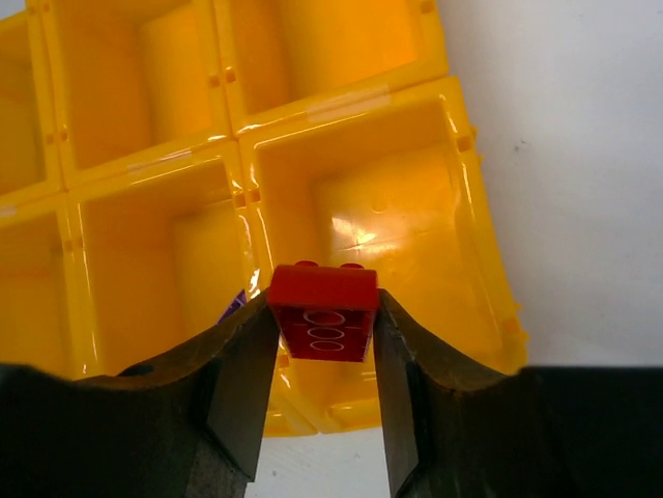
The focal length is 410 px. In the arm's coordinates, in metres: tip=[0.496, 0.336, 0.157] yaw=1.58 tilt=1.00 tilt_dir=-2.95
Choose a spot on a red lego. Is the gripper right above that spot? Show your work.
Red lego: at (323, 306)
Spot straight below the gripper: (325, 297)
Gap right in the picture ≈ 0.009 m
Gap up in the picture ≈ -0.002 m
Picture right, in the arm's axes = (cos(yaw), sin(yaw)) = (cos(1.58), sin(1.58)) = (-0.009, 1.000)
Picture up, in the arm's axes = (-sin(yaw), cos(yaw)) = (-1.000, -0.009)
Move = gap right × picture right + gap up × picture up = 0.009 × (-0.009, 1.000) + (-0.002) × (-1.000, -0.009) = (0.002, 0.009) m
New position = tip + move = (0.496, 0.336) + (0.002, 0.009) = (0.498, 0.345) m
Length of the move = √(0.002² + 0.009²) = 0.009 m
Lined up (within 0.02 m)? 0.009 < 0.02, so yes
